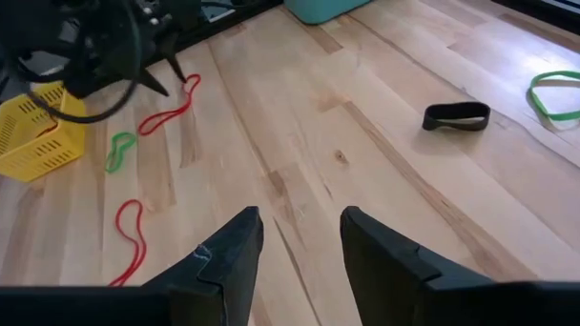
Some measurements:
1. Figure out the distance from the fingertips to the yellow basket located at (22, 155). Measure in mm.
433
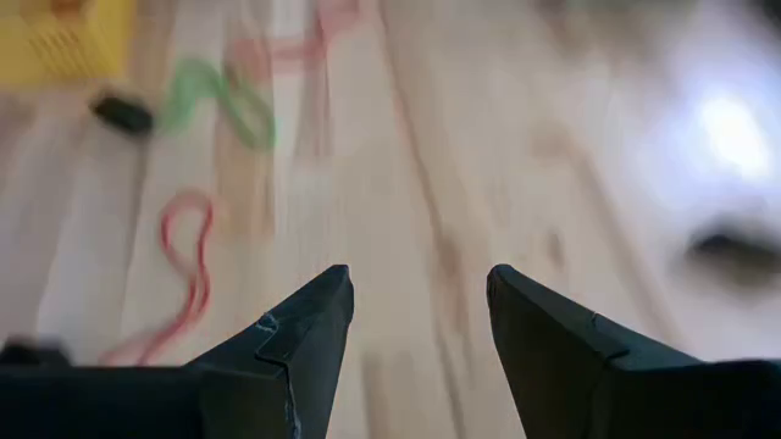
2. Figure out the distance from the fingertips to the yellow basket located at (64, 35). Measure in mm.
319
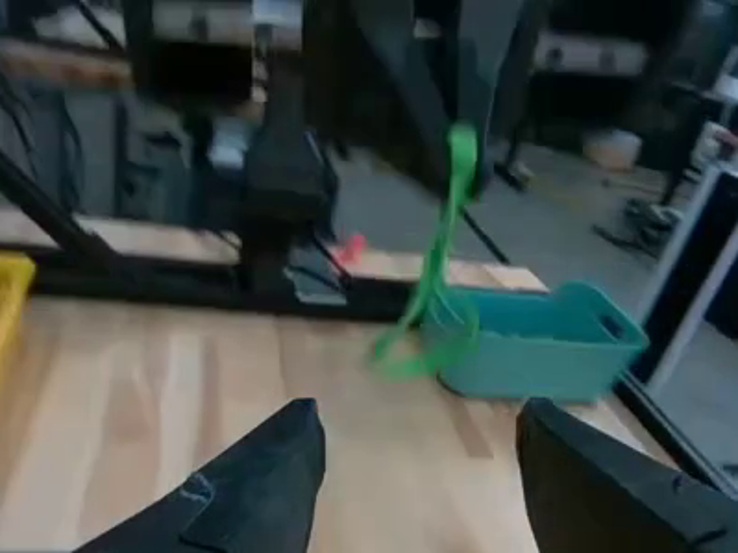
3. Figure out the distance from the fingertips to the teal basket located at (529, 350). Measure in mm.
441
